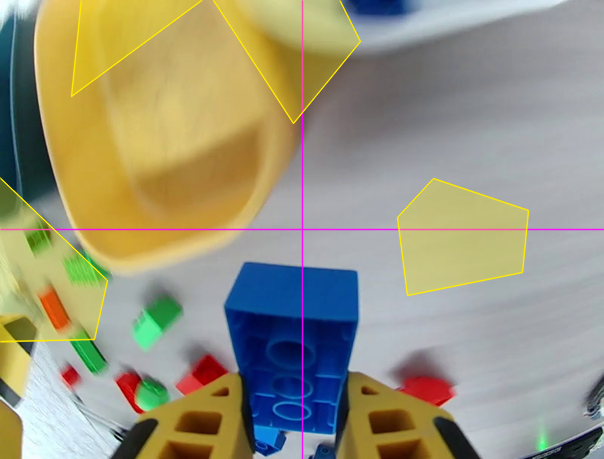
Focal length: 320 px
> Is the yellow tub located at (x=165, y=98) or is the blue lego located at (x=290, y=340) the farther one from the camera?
That would be the yellow tub.
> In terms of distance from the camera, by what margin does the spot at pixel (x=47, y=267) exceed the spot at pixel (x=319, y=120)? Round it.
Close to 16 centimetres.
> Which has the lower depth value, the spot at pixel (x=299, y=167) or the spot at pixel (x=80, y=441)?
I'd say the spot at pixel (x=299, y=167).
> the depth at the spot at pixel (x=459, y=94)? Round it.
14 centimetres, roughly.
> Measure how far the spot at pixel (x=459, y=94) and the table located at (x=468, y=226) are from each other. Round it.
approx 7 centimetres
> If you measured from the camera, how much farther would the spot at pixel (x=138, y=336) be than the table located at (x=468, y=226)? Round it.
Something like 8 centimetres.
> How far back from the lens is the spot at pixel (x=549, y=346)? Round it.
I'd estimate 17 centimetres.
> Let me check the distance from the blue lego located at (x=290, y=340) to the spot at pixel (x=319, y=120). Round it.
My estimate is 13 centimetres.
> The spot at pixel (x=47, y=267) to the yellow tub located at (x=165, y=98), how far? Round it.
Straight line: 33 centimetres.
